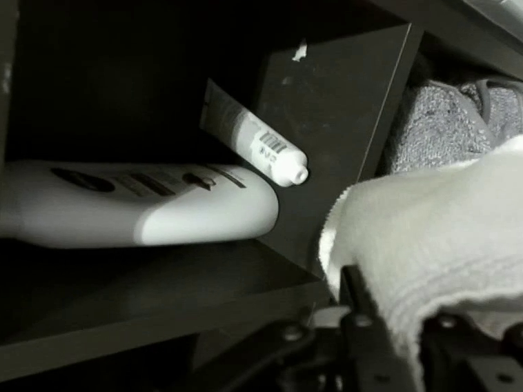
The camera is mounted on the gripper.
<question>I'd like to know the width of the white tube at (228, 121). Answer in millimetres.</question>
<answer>Just about 31 mm.</answer>
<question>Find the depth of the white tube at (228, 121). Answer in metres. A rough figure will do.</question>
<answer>Somewhere near 0.41 m.</answer>
